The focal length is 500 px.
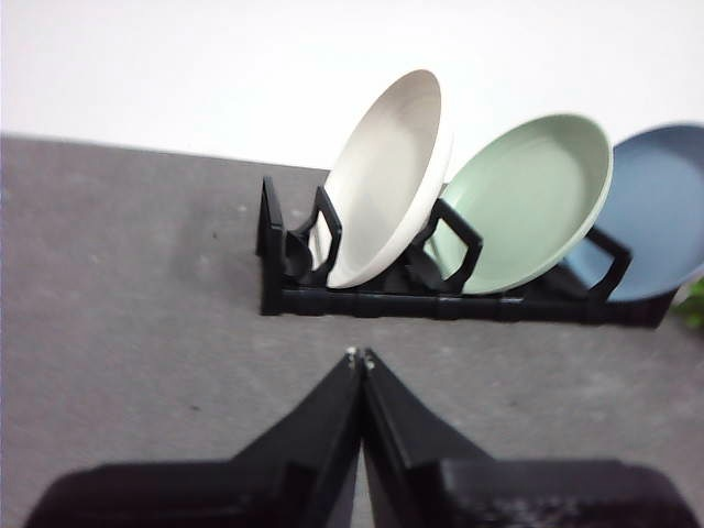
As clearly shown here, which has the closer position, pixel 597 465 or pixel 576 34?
pixel 597 465

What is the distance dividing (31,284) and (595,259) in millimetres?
516

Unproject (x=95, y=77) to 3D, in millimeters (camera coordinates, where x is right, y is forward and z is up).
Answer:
(-343, 651, 243)

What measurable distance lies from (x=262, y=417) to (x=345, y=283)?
0.129 meters

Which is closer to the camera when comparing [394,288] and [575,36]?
[394,288]

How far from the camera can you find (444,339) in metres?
0.418

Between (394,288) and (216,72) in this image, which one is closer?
(394,288)

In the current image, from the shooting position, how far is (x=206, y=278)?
43.1 cm

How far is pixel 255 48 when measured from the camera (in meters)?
0.682

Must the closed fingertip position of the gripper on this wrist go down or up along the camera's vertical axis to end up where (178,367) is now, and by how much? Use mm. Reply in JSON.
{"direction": "down", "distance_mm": 41}

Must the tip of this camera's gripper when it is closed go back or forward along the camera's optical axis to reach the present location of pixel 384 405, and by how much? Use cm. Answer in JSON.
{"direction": "back", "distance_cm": 3.5}

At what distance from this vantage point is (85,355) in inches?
12.68

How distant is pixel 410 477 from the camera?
0.070 m

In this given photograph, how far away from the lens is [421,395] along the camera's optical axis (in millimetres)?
348

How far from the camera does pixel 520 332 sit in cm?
45.0

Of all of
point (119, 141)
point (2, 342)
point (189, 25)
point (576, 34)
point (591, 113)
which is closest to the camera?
point (2, 342)

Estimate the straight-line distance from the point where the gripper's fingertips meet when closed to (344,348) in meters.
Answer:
0.251

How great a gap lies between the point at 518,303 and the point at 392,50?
0.447m

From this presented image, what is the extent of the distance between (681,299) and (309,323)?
0.426 m

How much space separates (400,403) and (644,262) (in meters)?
0.479

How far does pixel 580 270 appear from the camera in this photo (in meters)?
0.524

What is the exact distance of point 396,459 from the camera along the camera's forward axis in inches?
3.15

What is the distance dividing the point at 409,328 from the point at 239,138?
1.477ft

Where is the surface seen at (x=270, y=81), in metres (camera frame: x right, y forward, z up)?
(-0.127, 0.707, 0.258)

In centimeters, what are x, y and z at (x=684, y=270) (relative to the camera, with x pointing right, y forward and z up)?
(29.0, 44.9, -0.5)

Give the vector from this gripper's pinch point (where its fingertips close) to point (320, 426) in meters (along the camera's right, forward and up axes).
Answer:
(-0.007, -0.043, -0.002)

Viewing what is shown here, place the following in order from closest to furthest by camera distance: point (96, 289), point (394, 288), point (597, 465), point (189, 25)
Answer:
1. point (597, 465)
2. point (96, 289)
3. point (394, 288)
4. point (189, 25)
